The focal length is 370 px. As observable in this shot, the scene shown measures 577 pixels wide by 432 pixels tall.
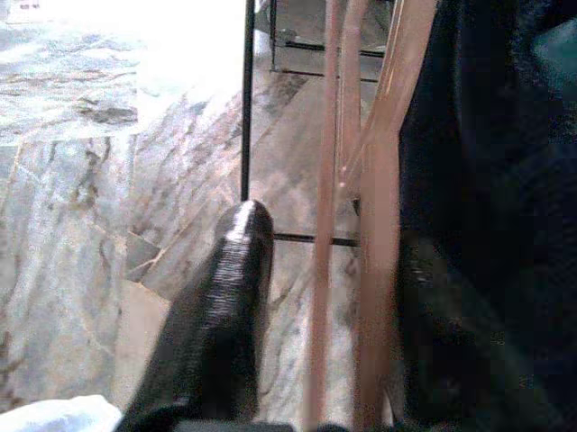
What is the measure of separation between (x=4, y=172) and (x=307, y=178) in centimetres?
75.3

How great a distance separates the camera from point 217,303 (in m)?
0.06

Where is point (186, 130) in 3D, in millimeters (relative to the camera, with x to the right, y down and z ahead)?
(-290, -229, 1015)

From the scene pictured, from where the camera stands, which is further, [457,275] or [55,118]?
[55,118]

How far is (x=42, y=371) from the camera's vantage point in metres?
0.68

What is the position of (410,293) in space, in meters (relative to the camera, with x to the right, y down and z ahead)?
(0.022, 0.015, 0.068)

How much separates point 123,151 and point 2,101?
0.40 metres

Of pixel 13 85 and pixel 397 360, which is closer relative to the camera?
pixel 397 360

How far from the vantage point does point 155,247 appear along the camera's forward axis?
32.45 inches

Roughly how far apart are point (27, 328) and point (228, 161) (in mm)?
565

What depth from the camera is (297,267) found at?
2.707ft

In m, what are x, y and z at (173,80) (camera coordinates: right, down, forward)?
(-0.359, -0.408, 1.120)

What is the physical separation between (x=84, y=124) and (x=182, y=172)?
326mm

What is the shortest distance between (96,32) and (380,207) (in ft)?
4.76

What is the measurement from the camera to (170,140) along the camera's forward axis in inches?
39.11

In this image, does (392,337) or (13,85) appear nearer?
(392,337)

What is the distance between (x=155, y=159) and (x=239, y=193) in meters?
0.24

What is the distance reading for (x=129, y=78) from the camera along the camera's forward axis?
1109mm

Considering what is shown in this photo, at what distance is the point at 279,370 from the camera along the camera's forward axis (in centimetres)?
70.8

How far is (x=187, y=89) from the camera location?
1.10 metres

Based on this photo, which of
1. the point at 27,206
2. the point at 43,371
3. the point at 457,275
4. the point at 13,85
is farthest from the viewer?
the point at 13,85

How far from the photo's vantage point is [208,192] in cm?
91.4

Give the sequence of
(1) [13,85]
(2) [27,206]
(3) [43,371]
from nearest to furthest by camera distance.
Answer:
1. (3) [43,371]
2. (2) [27,206]
3. (1) [13,85]
